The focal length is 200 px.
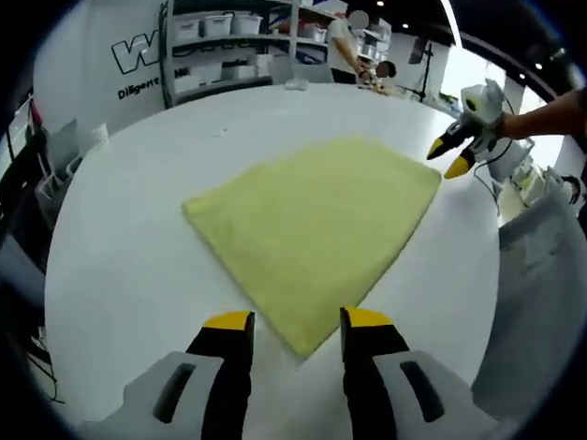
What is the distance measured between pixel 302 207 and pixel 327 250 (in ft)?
0.211

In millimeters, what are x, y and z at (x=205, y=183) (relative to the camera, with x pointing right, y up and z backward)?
(-129, 54, -269)

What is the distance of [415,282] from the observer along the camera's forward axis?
0.550ft

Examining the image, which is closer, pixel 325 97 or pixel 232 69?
pixel 325 97

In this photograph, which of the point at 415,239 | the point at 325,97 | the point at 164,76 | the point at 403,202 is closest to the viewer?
the point at 415,239

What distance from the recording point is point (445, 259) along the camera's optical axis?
185 mm

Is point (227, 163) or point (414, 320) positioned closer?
point (414, 320)

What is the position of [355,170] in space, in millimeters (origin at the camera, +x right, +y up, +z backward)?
(98, 78, -300)

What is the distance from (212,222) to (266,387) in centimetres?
17.3

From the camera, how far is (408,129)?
1.766ft

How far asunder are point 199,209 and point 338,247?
0.168 metres

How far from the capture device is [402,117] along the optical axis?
26.06 inches

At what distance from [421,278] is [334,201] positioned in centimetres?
13.9

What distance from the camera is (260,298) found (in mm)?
156

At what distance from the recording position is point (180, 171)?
0.293 meters

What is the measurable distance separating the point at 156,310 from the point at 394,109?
3.607 ft

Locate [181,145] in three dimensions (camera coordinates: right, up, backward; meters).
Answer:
(-0.252, 0.165, -0.371)

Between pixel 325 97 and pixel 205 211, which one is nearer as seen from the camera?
pixel 205 211

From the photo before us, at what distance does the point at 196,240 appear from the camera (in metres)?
0.197

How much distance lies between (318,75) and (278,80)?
638 mm

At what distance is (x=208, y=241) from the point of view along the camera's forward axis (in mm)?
196

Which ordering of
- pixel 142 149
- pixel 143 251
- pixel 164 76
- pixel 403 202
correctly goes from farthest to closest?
pixel 164 76 → pixel 142 149 → pixel 403 202 → pixel 143 251

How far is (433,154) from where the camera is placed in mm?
278
